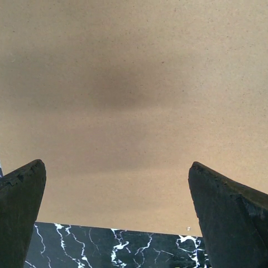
tool tip to the board at <139, 100>: 69 mm
